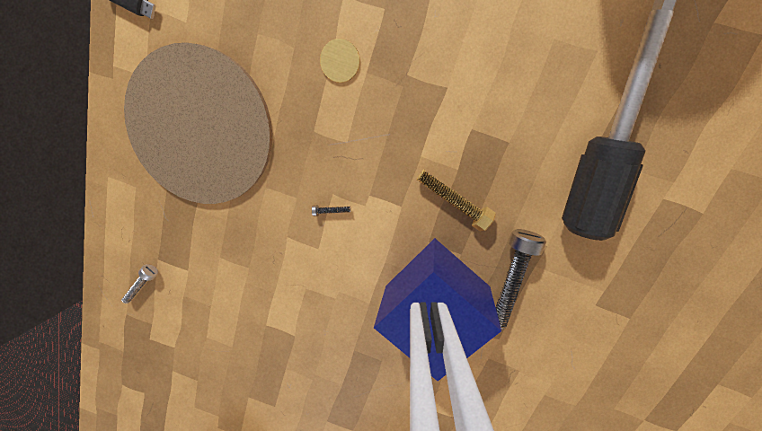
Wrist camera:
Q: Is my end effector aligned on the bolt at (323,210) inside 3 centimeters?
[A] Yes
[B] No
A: B
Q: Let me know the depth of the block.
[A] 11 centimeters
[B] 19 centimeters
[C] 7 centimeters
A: B
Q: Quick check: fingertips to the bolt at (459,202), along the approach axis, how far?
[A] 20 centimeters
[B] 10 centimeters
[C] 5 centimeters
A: B
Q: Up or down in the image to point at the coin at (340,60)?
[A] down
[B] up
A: B
